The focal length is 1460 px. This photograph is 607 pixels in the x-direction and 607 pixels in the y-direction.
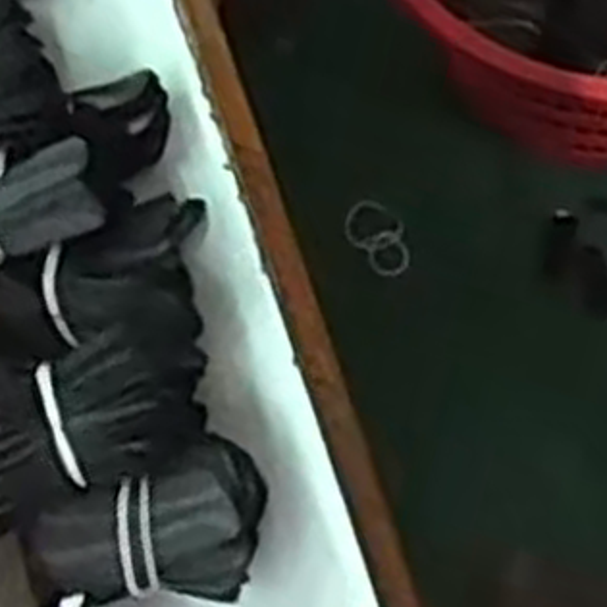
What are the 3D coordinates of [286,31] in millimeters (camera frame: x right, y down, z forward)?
(-19, -281, 1500)

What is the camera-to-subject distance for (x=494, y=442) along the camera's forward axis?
4.481ft

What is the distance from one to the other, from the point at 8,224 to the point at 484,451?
86.7 centimetres

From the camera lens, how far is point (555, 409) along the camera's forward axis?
1.377m

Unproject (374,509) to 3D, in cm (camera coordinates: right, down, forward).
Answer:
(2.8, 8.0, 57.8)

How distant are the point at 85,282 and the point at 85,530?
0.090 m

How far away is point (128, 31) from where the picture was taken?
65.0 centimetres

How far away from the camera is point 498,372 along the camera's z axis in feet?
4.537

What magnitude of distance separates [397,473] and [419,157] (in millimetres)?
317

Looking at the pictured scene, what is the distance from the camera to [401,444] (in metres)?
1.364

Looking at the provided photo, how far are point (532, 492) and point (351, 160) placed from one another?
37.5cm

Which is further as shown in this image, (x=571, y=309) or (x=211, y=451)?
(x=571, y=309)

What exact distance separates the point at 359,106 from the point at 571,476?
1.405ft

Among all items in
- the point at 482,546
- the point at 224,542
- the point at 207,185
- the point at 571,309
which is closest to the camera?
the point at 224,542

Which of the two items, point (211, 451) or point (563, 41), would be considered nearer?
point (211, 451)

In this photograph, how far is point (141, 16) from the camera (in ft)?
2.134

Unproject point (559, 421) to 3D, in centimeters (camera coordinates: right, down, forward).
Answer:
(24.2, 11.1, 137.5)

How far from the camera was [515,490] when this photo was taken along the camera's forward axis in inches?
53.42

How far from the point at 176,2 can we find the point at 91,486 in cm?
23.0

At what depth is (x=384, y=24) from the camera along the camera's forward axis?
4.861 ft

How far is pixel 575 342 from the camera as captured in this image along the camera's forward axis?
54.82 inches

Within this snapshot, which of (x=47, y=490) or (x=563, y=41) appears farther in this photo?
(x=563, y=41)

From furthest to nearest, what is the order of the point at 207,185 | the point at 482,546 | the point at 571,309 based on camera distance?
the point at 571,309, the point at 482,546, the point at 207,185
